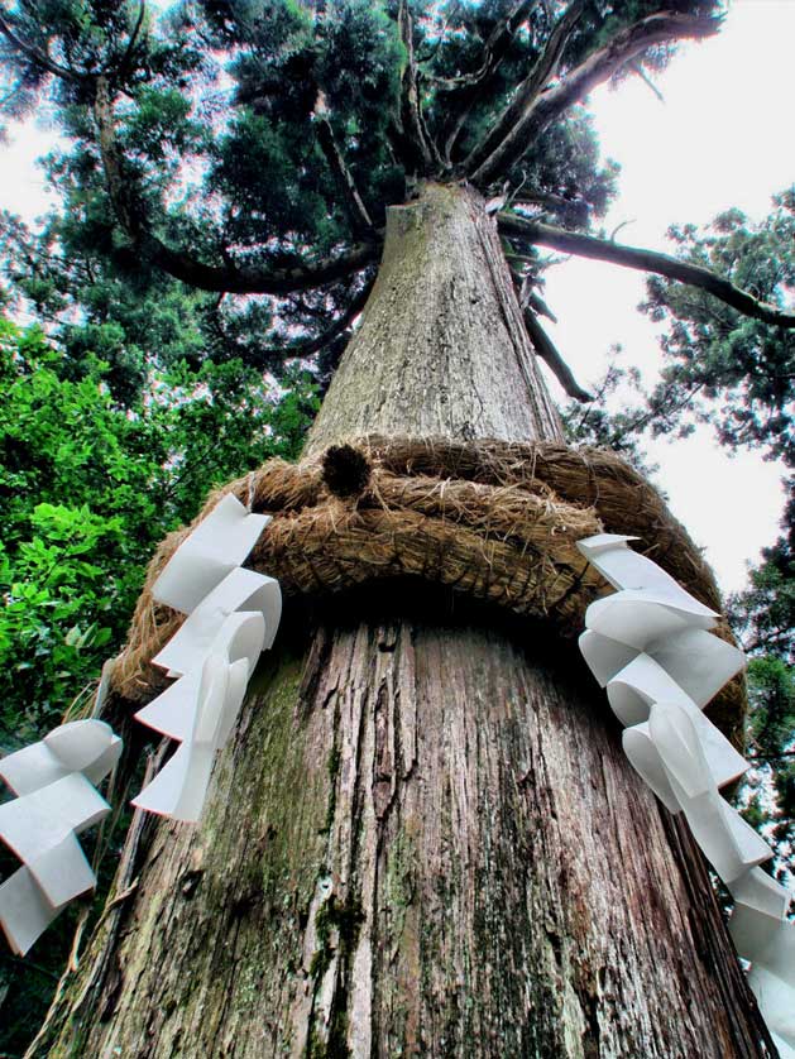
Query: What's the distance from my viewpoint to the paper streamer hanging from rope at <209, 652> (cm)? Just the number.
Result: 131
